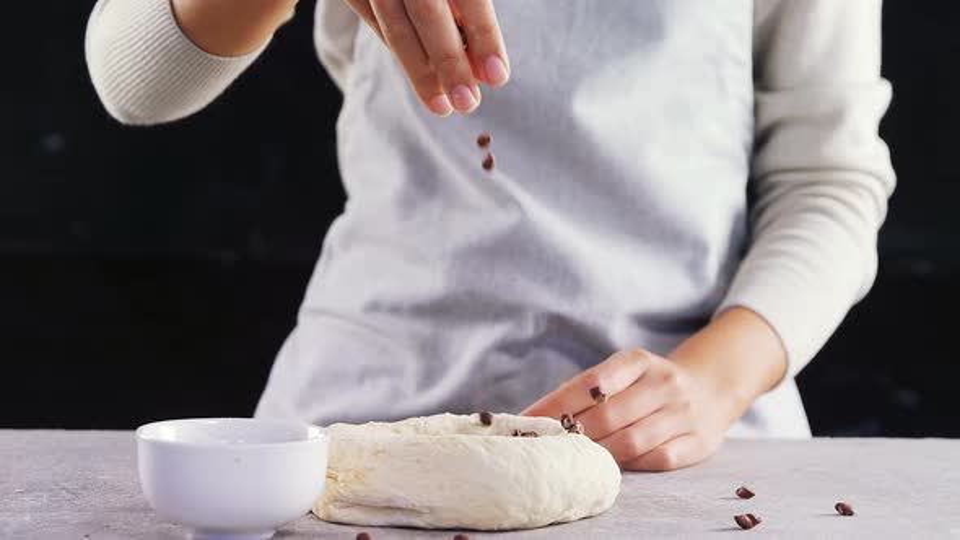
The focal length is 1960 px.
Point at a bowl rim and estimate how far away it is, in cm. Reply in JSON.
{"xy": [231, 446], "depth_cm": 104.6}
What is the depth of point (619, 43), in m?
1.49
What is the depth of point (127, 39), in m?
1.47
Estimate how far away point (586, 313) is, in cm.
145.3
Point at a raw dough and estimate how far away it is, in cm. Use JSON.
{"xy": [464, 474], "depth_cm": 111.7}
